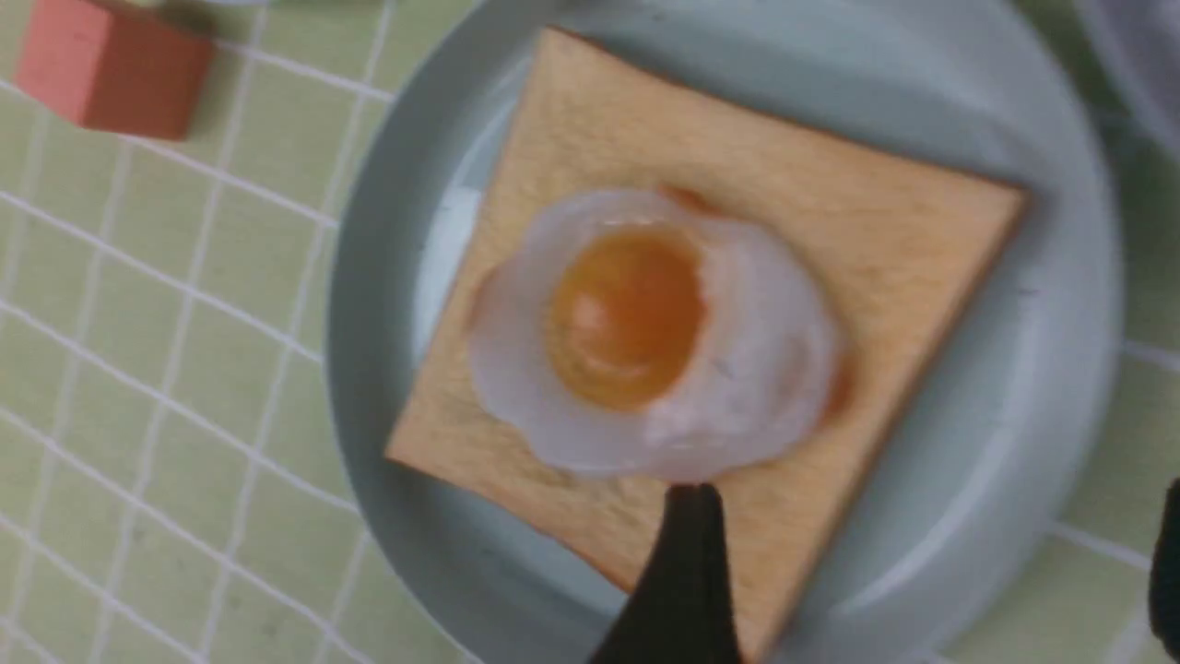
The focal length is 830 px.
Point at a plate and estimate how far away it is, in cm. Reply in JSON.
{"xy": [927, 77], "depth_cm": 17.4}
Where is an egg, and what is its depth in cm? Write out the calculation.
Position in the image: (657, 339)
Edge pixels: (470, 322), (842, 349)
Apparent span = √((842 - 470)² + (349 - 322)²) = 373 px
Actual span ≈ 9.0 cm
Depth = focal length × actual span / apparent span = 830 × 9.0 / 373 = 20.0 cm
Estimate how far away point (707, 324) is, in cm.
18.5
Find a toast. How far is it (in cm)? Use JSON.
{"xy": [895, 224], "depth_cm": 17.0}
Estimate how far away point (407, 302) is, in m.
0.241
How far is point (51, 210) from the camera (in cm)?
30.8
